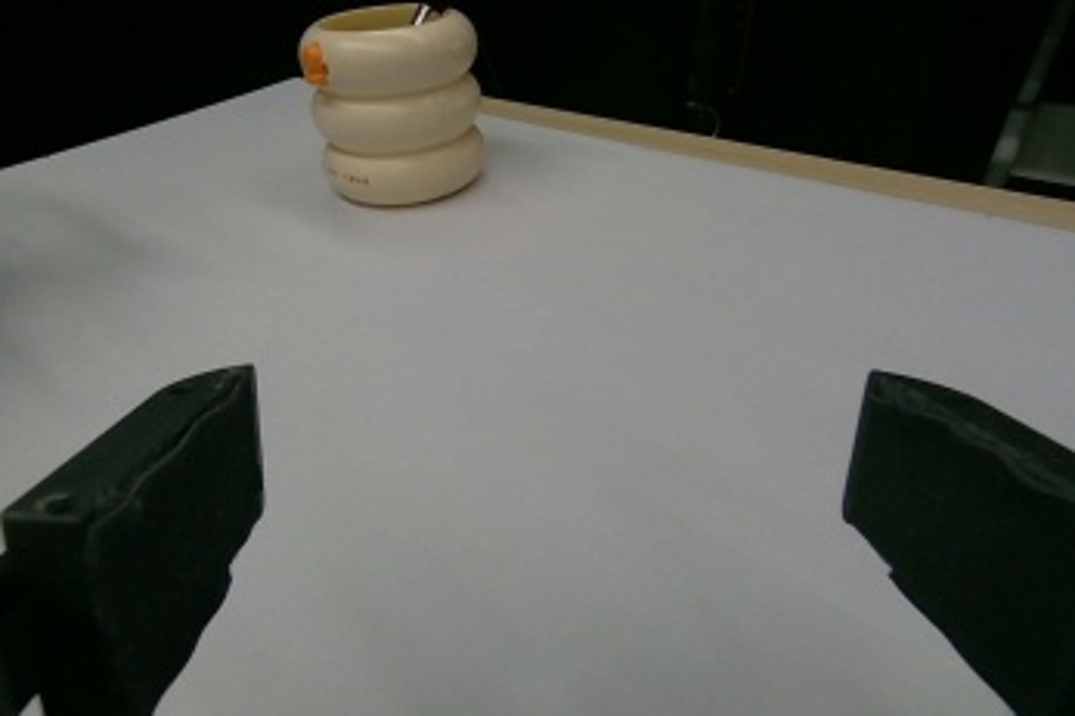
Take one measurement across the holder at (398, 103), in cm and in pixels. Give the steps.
True size ≈ 9.8 cm
Edge pixels: (313, 117), (479, 93)
Size in the image = sqrt((479 - 313)^2 + (117 - 93)^2) = 168 px
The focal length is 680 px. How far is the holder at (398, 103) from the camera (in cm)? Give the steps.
Distance = focal length * true size / size in the image = 680 * 9.8 / 168 = 39.7 cm
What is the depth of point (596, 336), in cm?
28.6
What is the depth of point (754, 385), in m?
0.252
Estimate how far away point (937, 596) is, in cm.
7.3
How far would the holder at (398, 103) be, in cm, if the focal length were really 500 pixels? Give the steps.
Distance = focal length * true size / size in the image = 500 * 9.8 / 168 = 29.2 cm
